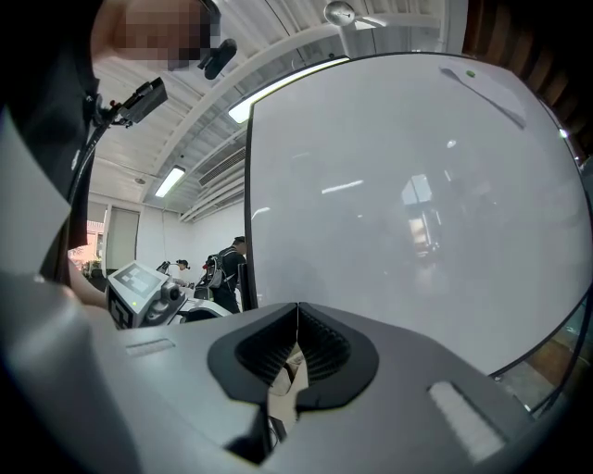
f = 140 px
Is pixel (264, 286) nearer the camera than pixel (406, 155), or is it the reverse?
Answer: pixel (406, 155)
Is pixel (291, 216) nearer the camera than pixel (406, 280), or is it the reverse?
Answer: pixel (406, 280)
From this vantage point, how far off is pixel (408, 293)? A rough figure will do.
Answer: 182 millimeters
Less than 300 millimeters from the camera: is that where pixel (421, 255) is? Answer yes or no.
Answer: yes
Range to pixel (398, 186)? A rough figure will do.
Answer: 202 millimeters
